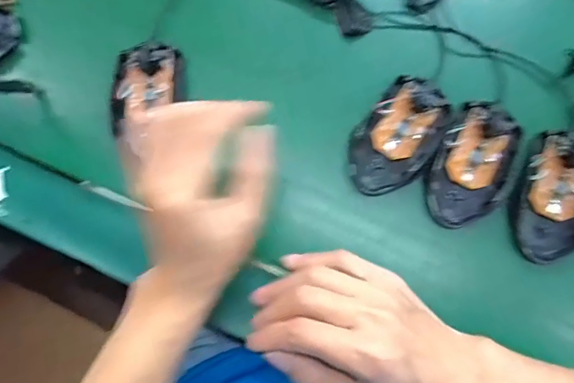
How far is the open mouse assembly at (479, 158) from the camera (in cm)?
36.2
